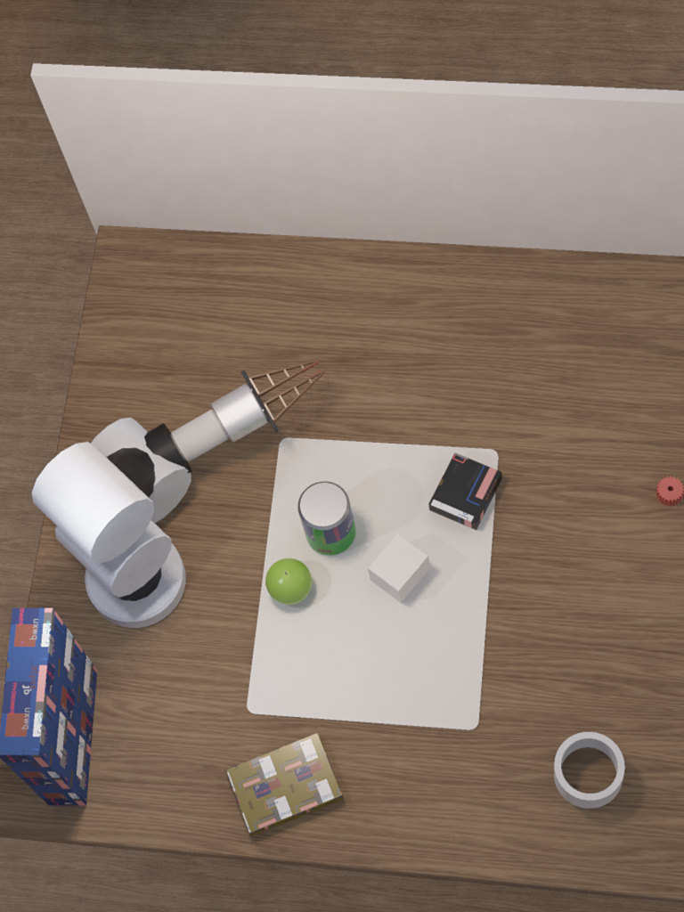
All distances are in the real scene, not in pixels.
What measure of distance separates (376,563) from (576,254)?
60.5cm

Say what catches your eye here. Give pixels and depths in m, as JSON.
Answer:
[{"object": "block", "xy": [399, 567], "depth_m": 2.626}]

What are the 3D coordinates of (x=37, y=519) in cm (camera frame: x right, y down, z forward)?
(-61.9, 13.0, 377.6)

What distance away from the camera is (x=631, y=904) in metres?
3.363

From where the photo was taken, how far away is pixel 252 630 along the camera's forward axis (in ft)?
8.744

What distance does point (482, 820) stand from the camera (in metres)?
2.526

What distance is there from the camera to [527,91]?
98.74 inches

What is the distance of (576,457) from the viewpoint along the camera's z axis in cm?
272.7

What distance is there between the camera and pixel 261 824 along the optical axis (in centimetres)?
252.9

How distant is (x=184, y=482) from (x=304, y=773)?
453mm

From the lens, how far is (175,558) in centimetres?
268.2

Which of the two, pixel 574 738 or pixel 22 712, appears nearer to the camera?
pixel 22 712

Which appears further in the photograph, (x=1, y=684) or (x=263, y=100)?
(x=1, y=684)

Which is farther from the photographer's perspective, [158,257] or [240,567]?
[158,257]

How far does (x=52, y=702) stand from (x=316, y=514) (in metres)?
0.462

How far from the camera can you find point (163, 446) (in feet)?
8.663

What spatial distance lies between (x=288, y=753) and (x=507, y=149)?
0.902 metres

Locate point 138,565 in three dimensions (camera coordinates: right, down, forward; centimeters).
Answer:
(-27.6, 14.9, 252.0)
